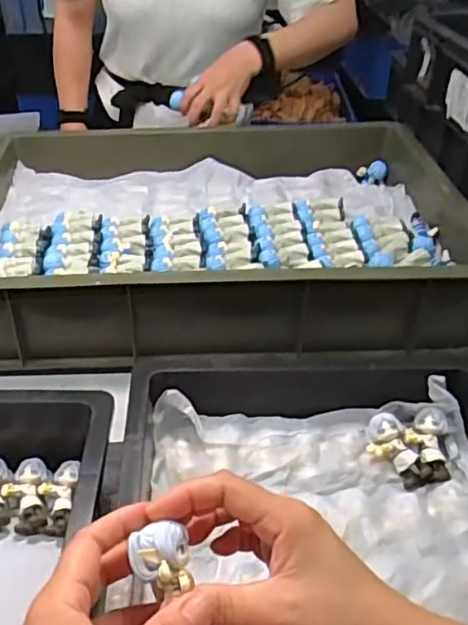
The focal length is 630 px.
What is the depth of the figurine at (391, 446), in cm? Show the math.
Endpoints: (374, 415), (412, 489)
True size ≈ 7.2 cm
Size in the image = √((412 - 374)² + (489 - 415)²) = 83 px
Distance = focal length × true size / size in the image = 630 × 7.2 / 83 = 54.7 cm
